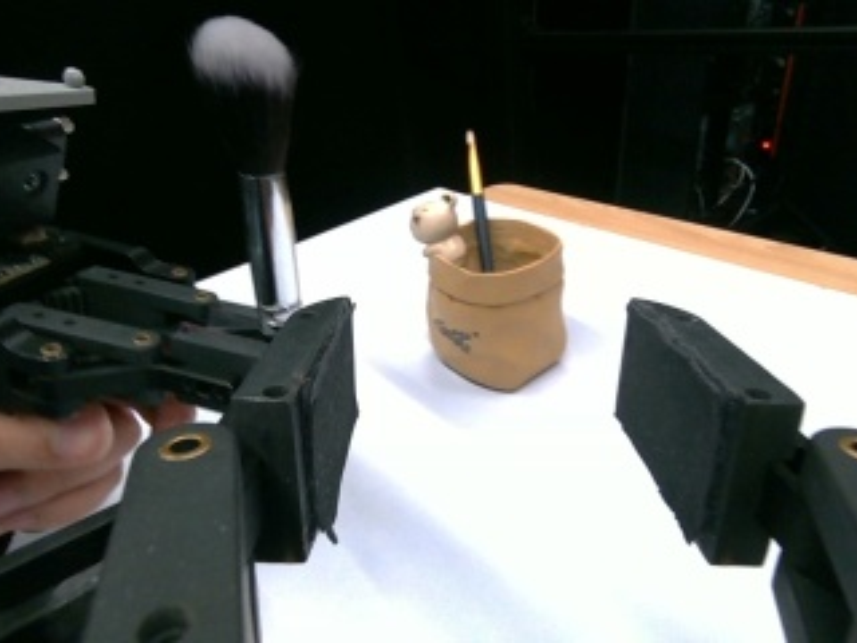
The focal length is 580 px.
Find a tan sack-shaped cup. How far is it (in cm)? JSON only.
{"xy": [496, 320], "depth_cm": 30.9}
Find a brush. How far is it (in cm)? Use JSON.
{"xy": [239, 57], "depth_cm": 13.0}
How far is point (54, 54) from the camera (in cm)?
81.5
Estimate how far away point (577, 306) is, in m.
0.404
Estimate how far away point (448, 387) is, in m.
0.344
